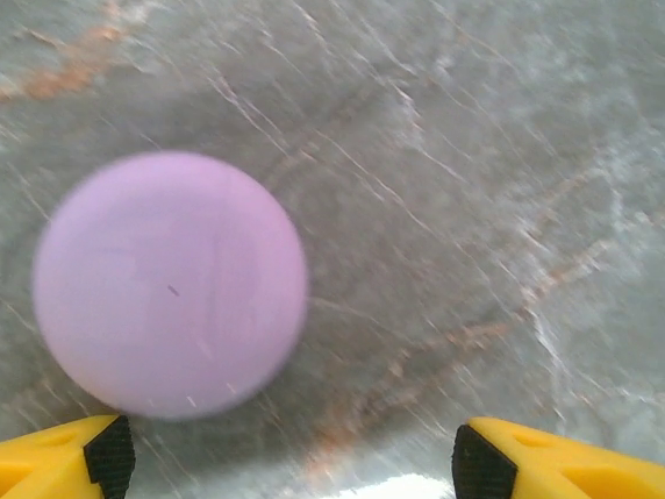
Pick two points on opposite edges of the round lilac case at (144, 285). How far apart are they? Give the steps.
Physical span ~ 4.9 cm
Edges: (33, 285), (306, 285)
Span in the image = 306 - 33 = 273 px
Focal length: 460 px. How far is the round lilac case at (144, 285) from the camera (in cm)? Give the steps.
Depth = focal length * physical span / span in the image = 460 * 4.9 / 273 = 8.3 cm
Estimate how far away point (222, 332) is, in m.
0.08
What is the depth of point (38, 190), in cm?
9.2
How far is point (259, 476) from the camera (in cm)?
10.4
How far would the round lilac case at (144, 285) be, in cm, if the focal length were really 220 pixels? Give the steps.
Depth = focal length * physical span / span in the image = 220 * 4.9 / 273 = 3.9 cm
